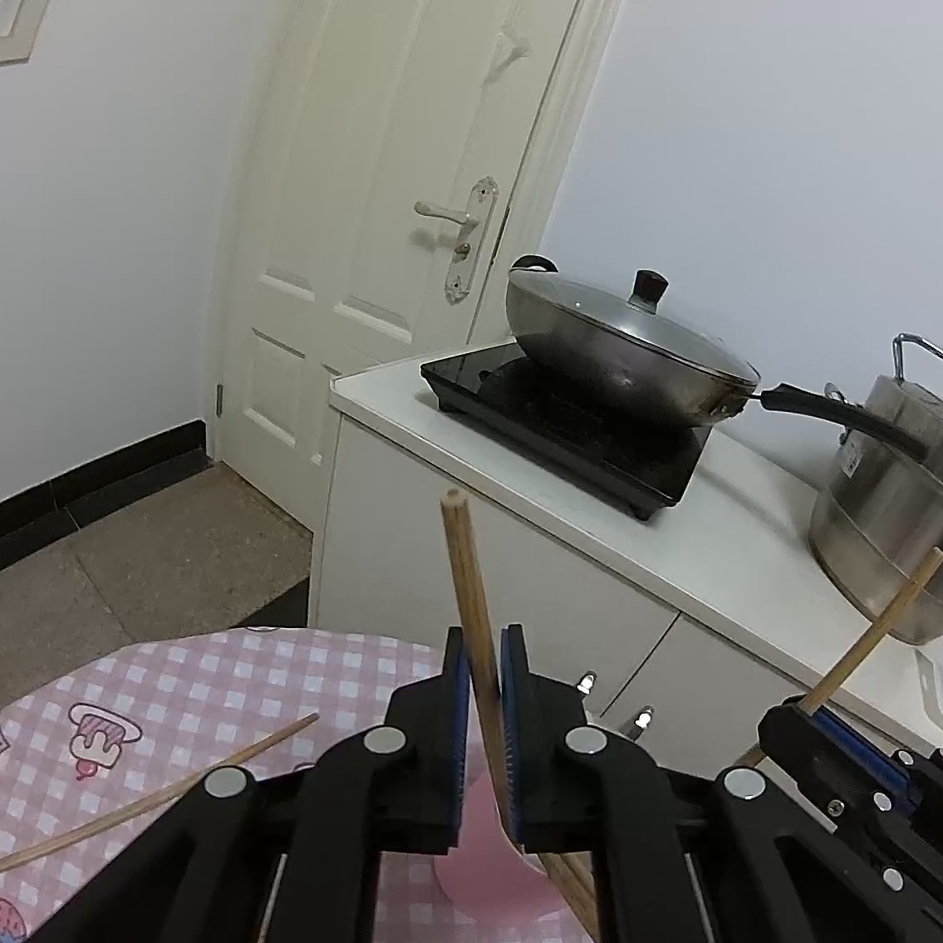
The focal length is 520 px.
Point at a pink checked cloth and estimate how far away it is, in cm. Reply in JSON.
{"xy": [140, 718], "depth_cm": 24.3}
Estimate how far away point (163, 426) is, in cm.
141.6
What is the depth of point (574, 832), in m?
0.067
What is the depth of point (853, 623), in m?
0.428
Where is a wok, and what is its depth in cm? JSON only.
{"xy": [662, 373], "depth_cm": 45.3}
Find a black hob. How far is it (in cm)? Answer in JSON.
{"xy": [635, 463], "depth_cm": 46.3}
